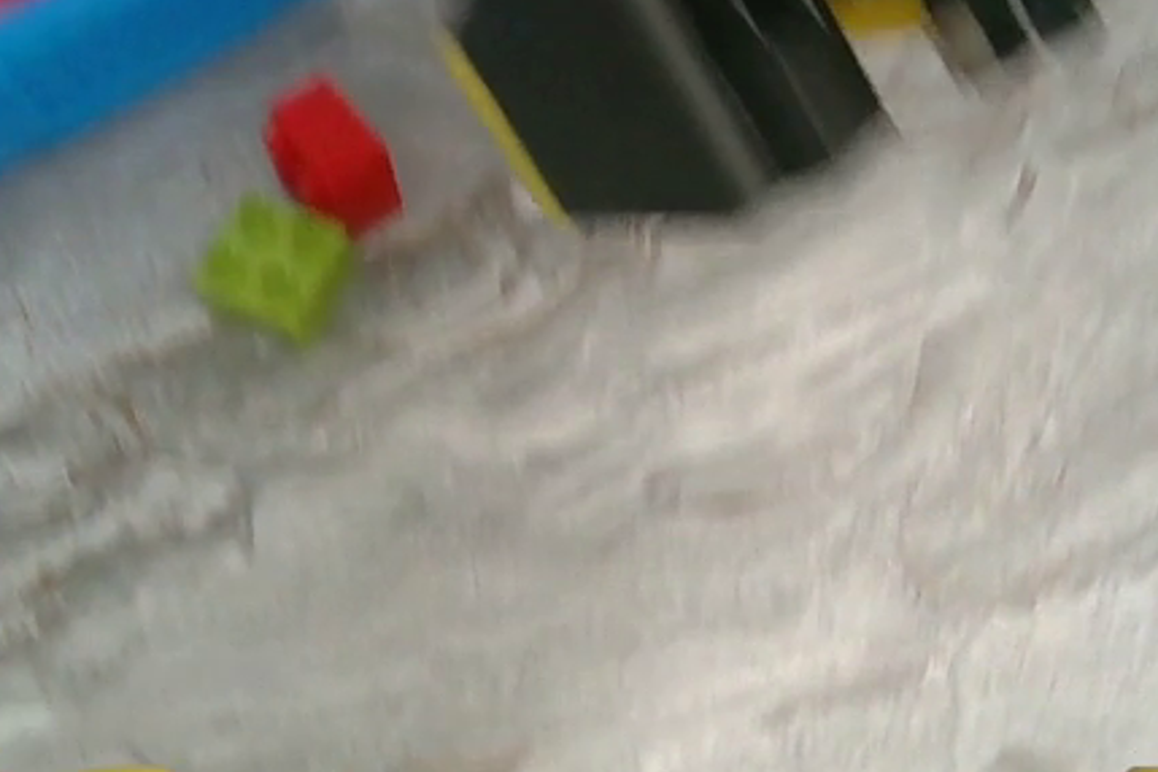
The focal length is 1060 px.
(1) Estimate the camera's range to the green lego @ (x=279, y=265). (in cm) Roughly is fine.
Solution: 28 cm from the camera.
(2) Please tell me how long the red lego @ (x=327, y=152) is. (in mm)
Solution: Looks like 42 mm.
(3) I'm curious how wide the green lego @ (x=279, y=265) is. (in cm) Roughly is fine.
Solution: I'd estimate 4 cm.
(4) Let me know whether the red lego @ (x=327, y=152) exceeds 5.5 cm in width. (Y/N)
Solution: N
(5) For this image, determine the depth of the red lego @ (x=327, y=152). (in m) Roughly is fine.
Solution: Maybe 0.28 m.
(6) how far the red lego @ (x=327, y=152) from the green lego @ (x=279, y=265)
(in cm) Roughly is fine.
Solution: Around 3 cm.
